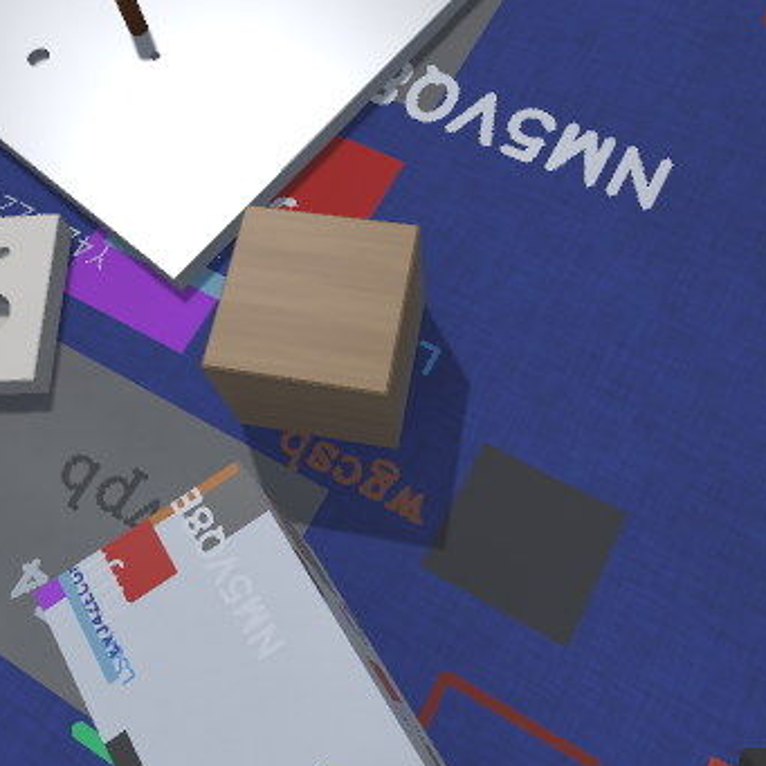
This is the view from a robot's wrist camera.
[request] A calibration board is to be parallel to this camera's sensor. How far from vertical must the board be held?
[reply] ~70 degrees
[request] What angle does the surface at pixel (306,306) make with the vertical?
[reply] ~90 degrees
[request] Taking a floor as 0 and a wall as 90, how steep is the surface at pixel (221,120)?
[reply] ~0 degrees
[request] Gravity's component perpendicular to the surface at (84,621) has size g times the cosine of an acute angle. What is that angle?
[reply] ~0 degrees
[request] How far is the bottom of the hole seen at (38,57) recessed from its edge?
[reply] ~5 mm
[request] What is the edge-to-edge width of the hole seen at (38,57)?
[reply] ~10 mm
